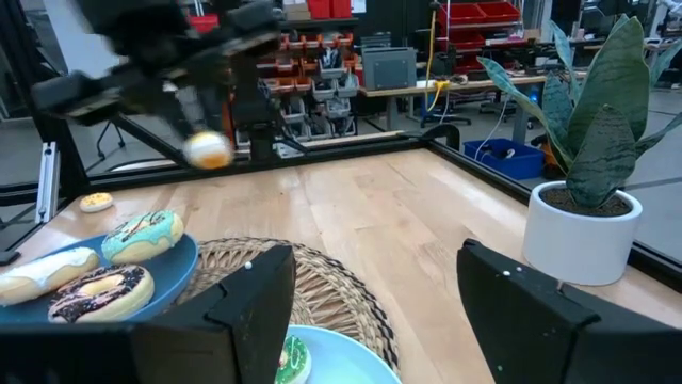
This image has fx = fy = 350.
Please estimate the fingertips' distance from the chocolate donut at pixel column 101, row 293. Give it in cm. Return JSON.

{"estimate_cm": 31.1}

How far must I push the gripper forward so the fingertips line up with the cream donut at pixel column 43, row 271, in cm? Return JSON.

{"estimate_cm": 17.7}

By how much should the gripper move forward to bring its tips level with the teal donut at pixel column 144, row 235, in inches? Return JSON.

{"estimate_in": 8.8}

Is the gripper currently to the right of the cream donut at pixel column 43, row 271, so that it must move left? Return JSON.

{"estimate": true}

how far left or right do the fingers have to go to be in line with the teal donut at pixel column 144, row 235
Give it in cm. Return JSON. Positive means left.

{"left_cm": 21.9}

